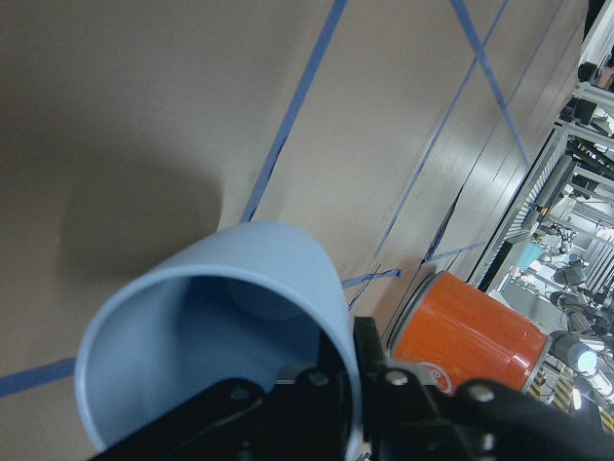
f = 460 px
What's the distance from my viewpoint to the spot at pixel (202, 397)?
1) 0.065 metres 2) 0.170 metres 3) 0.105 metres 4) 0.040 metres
3)
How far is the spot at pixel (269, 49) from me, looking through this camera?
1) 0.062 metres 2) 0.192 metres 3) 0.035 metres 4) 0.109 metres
2)
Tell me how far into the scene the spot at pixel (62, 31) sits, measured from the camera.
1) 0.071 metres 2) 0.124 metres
2)
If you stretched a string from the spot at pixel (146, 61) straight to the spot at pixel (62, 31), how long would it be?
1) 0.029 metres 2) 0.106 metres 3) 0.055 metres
1)
